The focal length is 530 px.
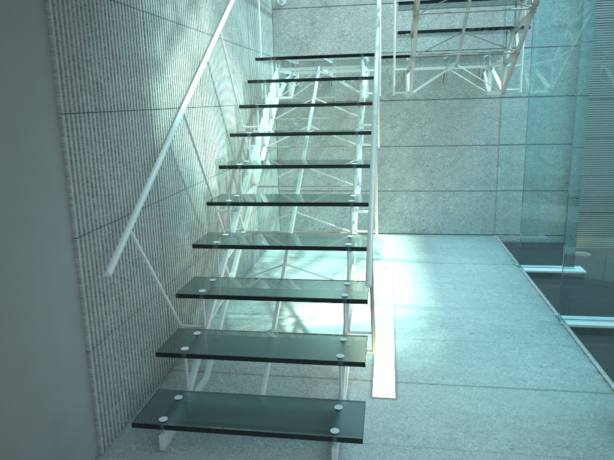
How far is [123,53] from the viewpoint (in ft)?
6.73

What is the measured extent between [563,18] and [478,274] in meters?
1.73

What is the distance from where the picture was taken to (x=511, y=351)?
2614mm

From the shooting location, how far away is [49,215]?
1631mm

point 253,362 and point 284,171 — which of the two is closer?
point 253,362

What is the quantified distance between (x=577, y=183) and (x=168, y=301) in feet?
6.78

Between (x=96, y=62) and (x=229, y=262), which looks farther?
(x=229, y=262)

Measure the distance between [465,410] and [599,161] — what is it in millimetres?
1267

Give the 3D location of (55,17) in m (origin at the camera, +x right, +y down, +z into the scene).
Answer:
(-0.77, -0.60, 1.63)

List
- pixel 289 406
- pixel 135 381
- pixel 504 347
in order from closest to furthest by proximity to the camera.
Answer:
pixel 289 406 → pixel 135 381 → pixel 504 347

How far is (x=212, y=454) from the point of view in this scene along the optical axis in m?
1.90

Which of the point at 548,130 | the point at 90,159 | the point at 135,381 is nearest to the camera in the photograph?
the point at 90,159

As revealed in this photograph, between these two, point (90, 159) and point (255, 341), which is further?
point (255, 341)

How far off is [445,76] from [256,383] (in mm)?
3190

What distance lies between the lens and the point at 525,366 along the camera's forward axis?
8.07 feet

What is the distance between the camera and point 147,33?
226 cm

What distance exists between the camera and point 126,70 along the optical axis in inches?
82.2

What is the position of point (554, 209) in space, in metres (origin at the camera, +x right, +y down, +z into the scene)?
(1.42, -0.01, 3.05)

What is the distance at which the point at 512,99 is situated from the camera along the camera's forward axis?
13.4 ft

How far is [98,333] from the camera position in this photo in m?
1.88

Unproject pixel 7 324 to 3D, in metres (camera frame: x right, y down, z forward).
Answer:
(-0.82, 0.31, 1.45)

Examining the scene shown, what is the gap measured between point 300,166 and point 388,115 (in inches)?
83.2

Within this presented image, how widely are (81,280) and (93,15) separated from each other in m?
0.91
